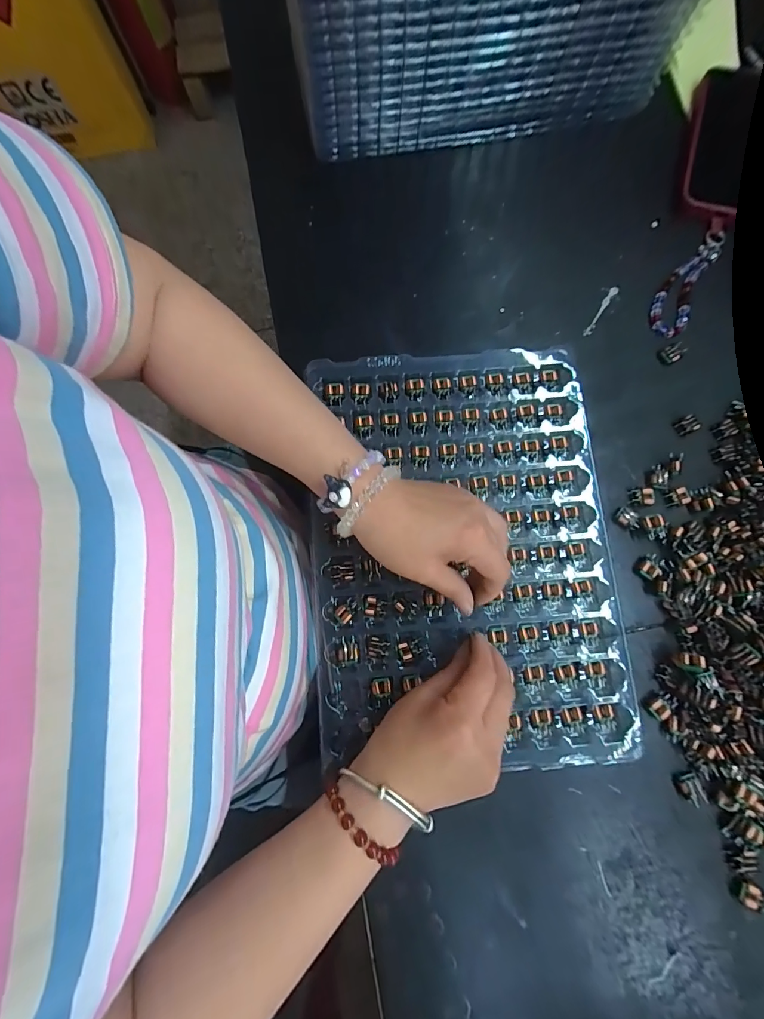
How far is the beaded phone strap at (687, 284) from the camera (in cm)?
36.8
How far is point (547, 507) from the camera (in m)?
0.31
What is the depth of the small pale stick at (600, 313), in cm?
36.6
